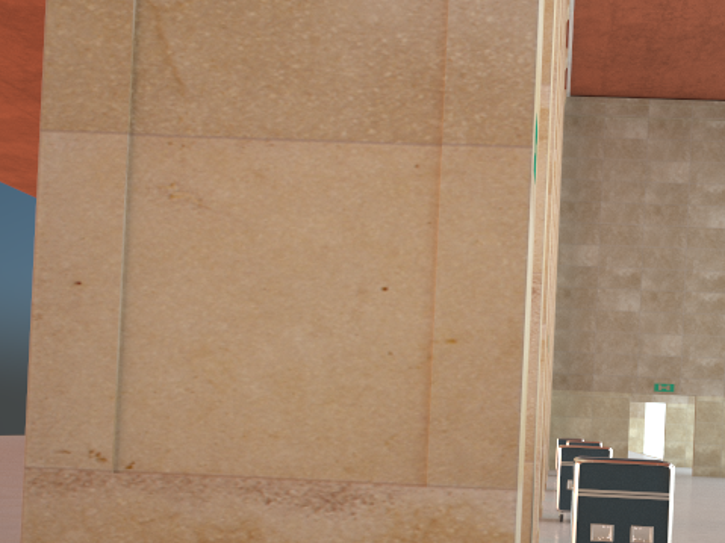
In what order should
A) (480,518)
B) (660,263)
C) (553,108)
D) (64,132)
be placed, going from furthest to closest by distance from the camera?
1. (660,263)
2. (553,108)
3. (64,132)
4. (480,518)

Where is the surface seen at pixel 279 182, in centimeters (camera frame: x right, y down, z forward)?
(-50, -54, 836)

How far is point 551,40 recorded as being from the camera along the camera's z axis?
14.9m

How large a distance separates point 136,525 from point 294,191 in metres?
2.25

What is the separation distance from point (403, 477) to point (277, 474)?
768 mm

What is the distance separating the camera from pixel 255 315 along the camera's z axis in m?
8.28

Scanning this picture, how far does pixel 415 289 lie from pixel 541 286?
6.64m

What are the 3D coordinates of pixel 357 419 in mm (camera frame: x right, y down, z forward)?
(-29, 899, 8114)

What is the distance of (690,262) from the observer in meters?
60.9

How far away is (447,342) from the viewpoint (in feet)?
26.5

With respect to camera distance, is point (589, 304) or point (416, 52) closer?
point (416, 52)

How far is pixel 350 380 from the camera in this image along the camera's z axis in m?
8.15

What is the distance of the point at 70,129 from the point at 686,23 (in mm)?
45201

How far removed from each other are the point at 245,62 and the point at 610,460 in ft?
23.3

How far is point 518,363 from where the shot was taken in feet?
26.2

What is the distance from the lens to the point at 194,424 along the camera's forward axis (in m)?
8.26

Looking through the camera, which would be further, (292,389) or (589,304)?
(589,304)

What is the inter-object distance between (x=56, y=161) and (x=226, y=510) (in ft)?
7.82

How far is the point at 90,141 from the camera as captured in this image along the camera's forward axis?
28.0ft

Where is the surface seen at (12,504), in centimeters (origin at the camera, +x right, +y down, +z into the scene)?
(-649, 436, 2534)

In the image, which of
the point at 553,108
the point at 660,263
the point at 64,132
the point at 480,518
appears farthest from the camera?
the point at 660,263

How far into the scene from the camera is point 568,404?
6097 centimetres

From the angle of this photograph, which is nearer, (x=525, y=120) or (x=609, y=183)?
(x=525, y=120)
